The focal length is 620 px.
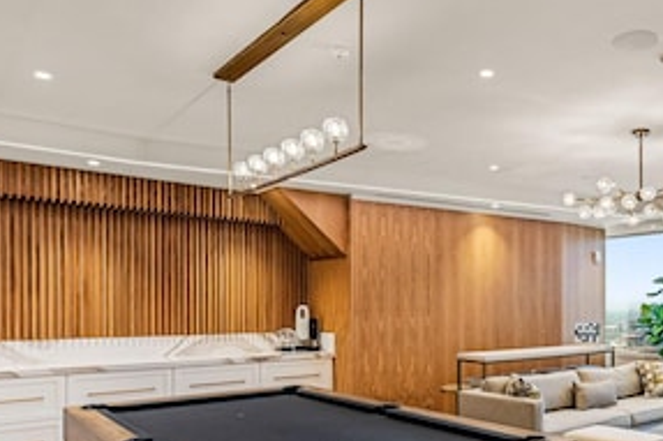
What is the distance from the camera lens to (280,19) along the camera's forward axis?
130 inches

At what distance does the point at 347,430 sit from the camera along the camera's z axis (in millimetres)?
3044

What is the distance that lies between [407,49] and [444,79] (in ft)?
1.64

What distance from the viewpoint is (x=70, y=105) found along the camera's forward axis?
16.4 ft

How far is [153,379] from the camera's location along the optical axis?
5.97m

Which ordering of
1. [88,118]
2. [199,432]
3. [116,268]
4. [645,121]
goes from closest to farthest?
[199,432]
[645,121]
[88,118]
[116,268]

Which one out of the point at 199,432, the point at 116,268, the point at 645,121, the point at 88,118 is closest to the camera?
the point at 199,432

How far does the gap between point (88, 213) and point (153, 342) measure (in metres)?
1.32

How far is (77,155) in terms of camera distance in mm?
5780

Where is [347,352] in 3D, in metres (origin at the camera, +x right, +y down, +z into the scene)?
(0.20, 1.38, 6.48)

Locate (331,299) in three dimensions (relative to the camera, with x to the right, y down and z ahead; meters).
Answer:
(0.05, 0.88, 6.91)

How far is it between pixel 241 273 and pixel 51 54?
3.48 metres

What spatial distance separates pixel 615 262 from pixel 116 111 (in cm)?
700

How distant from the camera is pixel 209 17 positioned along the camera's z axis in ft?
11.2

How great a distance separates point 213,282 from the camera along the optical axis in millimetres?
7005

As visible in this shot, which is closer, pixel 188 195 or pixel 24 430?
pixel 24 430

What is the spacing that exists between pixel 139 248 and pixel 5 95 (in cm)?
216

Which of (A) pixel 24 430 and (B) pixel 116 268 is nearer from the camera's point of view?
(A) pixel 24 430

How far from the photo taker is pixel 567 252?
27.4ft

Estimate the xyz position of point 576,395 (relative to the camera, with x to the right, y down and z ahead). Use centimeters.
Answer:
(234, 167, 546)

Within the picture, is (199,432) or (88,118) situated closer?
(199,432)

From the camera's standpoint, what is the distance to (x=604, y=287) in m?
8.78

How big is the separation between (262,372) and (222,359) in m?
0.40
